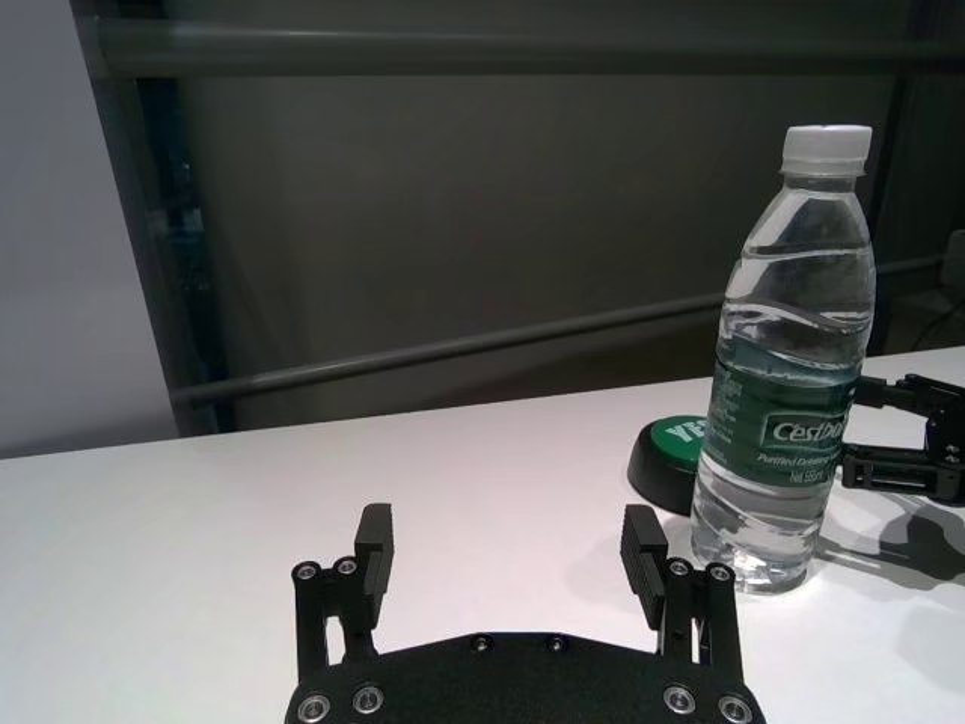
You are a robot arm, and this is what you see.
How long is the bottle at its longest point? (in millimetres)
About 237 millimetres, I think.
